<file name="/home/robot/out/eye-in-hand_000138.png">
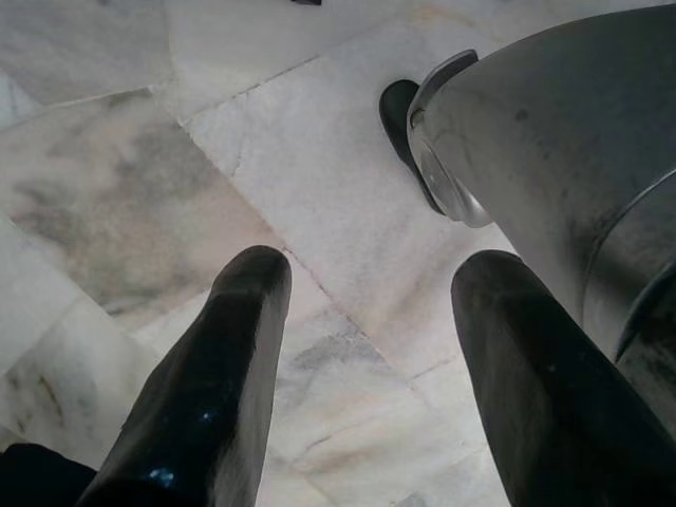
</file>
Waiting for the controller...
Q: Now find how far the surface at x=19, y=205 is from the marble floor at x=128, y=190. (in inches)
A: Between the marble floor at x=128, y=190 and the surface at x=19, y=205, the distance is 6.5 inches.
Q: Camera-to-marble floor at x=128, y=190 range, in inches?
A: The distance between the camera and the marble floor at x=128, y=190 comes out to 23.2 inches.
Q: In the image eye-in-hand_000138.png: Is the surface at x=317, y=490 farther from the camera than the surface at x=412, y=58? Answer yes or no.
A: yes
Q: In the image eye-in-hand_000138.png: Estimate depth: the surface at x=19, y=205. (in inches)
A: The surface at x=19, y=205 sits 23.6 inches from the camera.
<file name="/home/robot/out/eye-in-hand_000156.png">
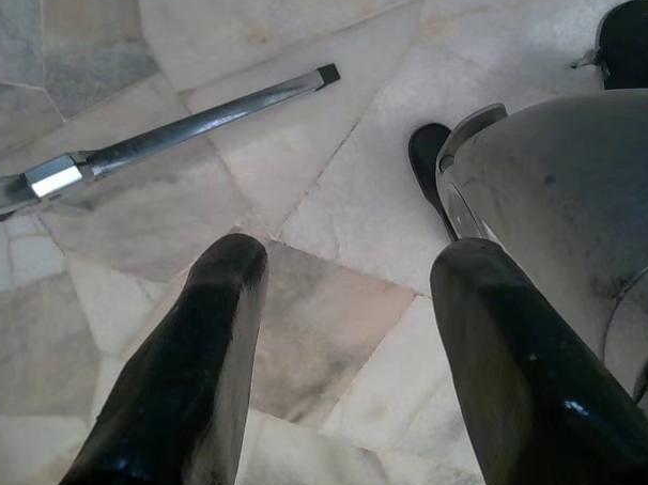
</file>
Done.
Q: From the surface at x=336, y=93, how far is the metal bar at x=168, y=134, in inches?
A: Going straight from the surface at x=336, y=93 to the metal bar at x=168, y=134 covers 10.3 inches.
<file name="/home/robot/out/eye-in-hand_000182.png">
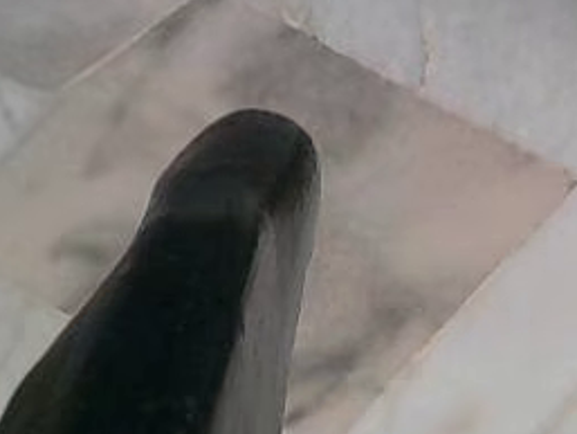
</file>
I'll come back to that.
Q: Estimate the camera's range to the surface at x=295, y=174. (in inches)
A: The camera sees the surface at x=295, y=174 at a depth of 3.7 inches.
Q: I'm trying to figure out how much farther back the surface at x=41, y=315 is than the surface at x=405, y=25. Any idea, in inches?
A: Taking the surface at x=405, y=25 as the reference, the surface at x=41, y=315 is farther away by 5.8 inches.
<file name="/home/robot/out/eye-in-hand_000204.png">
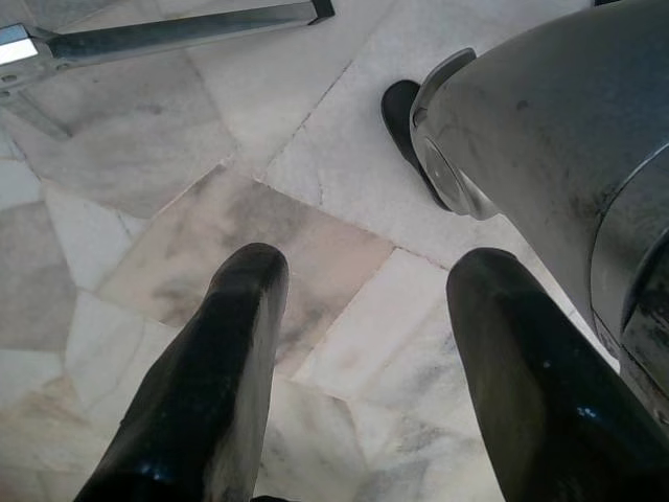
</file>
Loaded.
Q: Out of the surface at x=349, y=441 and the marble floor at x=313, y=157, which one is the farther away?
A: Of the pair the surface at x=349, y=441 and the marble floor at x=313, y=157, the one farther out is the surface at x=349, y=441.
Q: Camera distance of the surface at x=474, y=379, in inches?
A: The distance between the lens and the surface at x=474, y=379 is 3.5 inches.
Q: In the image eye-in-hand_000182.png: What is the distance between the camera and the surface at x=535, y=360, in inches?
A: The z-distance from the camera to the surface at x=535, y=360 is 25.9 inches.
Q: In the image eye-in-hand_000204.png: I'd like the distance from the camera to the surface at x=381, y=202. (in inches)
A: Along the camera's viewing axis, the surface at x=381, y=202 is 23.7 inches out.
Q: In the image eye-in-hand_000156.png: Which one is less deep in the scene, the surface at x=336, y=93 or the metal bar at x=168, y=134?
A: Between the surface at x=336, y=93 and the metal bar at x=168, y=134, the one closer to the camera is the metal bar at x=168, y=134.
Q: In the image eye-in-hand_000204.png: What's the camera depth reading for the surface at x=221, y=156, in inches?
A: The distance between the camera and the surface at x=221, y=156 comes out to 23.2 inches.
